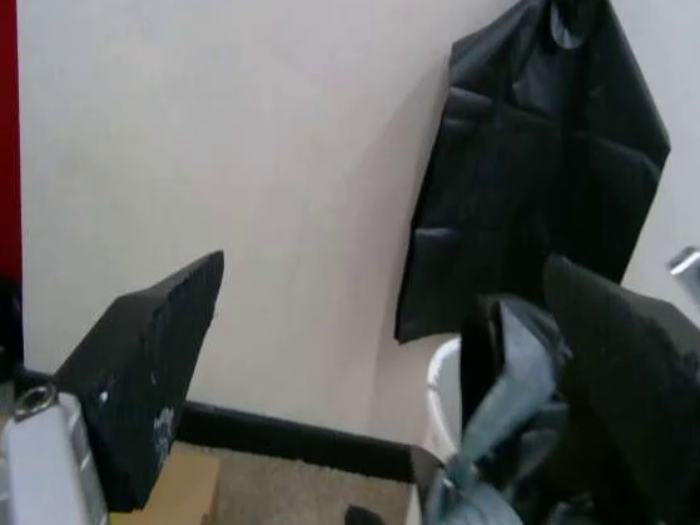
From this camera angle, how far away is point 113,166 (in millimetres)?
486

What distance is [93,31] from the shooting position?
448 mm

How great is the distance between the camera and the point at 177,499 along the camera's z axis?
0.447 meters

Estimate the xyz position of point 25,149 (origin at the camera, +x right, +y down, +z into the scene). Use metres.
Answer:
(-0.383, -0.100, 0.474)

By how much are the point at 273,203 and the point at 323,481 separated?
31.8 centimetres

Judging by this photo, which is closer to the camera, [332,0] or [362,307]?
[332,0]

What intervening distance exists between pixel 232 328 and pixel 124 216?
0.563ft

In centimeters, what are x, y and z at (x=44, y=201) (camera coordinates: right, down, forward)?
(-37.2, -5.6, 48.9)

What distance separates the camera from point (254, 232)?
52.2 cm

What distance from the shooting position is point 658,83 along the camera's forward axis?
1.705ft

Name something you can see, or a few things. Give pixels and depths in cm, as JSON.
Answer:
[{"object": "garbage bag", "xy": [501, 384], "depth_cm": 21.5}]

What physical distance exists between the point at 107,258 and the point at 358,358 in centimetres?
34.8

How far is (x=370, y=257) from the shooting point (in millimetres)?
546

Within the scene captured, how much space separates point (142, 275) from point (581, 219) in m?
0.561

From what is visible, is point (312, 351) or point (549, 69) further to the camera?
point (312, 351)

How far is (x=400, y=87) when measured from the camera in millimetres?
493

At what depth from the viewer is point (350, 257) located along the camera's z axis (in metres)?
0.543
